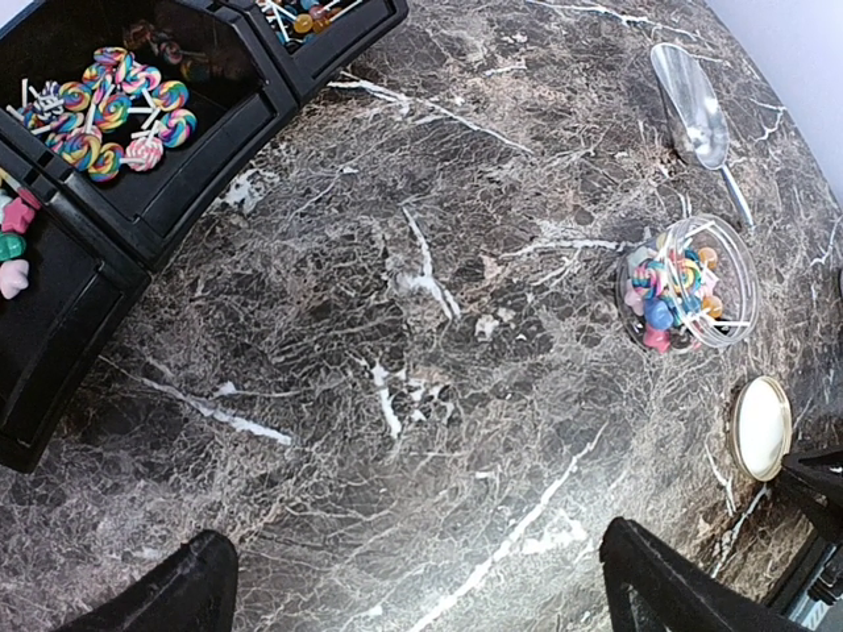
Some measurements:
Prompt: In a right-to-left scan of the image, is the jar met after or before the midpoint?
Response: Before.

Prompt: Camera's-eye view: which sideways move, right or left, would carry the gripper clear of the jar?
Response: Left.

